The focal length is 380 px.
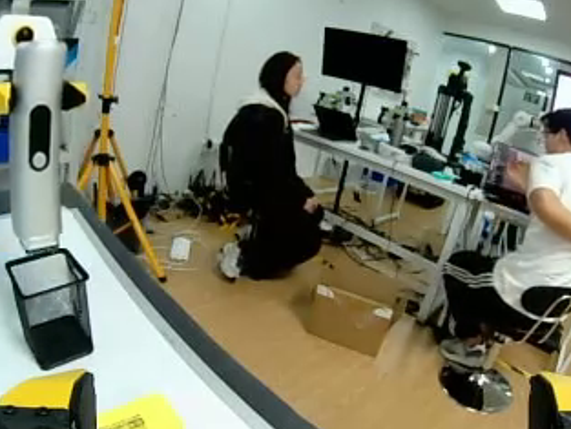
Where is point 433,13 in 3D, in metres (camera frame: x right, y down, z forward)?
(2.121, -2.957, 4.793)

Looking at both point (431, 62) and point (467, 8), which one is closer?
point (467, 8)

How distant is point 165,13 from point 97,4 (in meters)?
0.547

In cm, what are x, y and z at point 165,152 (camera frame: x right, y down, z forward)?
(-91.9, -46.8, 280.3)

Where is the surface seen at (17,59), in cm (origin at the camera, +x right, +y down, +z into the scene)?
(-22.9, -12.9, 24.8)

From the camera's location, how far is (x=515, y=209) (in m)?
1.511

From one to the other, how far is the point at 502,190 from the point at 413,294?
2.681ft

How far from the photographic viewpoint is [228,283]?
6.539 ft

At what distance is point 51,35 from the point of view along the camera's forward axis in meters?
0.327

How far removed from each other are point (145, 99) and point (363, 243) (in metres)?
1.904

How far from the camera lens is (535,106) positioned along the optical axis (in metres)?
4.503

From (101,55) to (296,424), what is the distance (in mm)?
2476

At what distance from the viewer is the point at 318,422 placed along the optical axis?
1226 millimetres

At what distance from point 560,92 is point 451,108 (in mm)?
2357

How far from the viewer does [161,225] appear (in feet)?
8.153

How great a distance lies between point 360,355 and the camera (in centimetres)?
161.3

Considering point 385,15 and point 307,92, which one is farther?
point 385,15

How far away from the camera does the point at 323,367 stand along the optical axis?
1.514 metres

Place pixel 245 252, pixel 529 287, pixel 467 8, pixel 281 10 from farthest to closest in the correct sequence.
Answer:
pixel 467 8
pixel 281 10
pixel 245 252
pixel 529 287

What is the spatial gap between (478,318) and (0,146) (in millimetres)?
2284

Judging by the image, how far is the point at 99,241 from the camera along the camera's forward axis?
1.970ft

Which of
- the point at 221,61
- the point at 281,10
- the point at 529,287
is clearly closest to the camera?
the point at 529,287

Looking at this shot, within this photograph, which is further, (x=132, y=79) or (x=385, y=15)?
(x=385, y=15)
